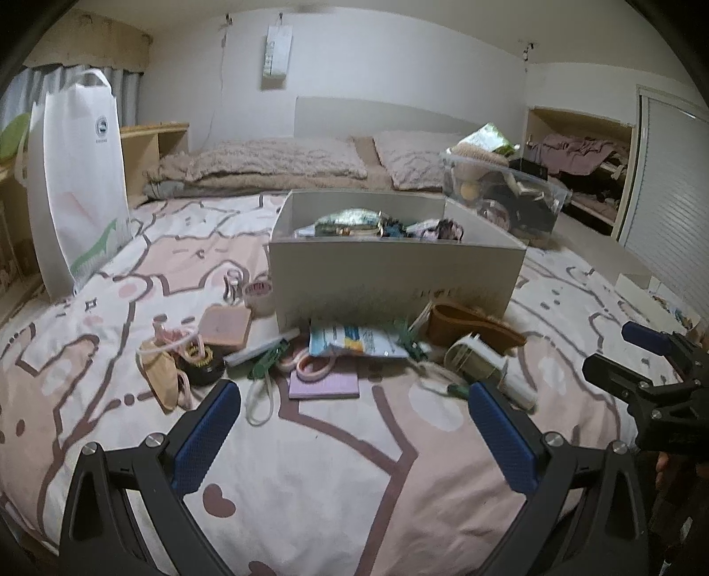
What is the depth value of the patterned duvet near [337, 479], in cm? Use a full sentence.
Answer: The camera is separated from the patterned duvet near [337, 479] by 17.0 cm.
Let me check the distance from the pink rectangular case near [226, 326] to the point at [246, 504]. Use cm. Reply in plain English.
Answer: Straight-line distance, the pink rectangular case near [226, 326] to the point at [246, 504]: 20.3 cm.
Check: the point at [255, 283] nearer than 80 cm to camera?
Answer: Yes.
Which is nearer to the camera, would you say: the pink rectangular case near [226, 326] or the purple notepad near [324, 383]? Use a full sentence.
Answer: Between the purple notepad near [324, 383] and the pink rectangular case near [226, 326], the nearer to the camera turns out to be the purple notepad.
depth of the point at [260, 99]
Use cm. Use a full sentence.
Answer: The camera is separated from the point at [260, 99] by 99.7 cm.
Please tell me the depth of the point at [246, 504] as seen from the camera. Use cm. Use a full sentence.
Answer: Relative to the camera, the point at [246, 504] sits at a depth of 14.3 cm.
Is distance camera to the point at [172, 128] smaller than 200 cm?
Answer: Yes.
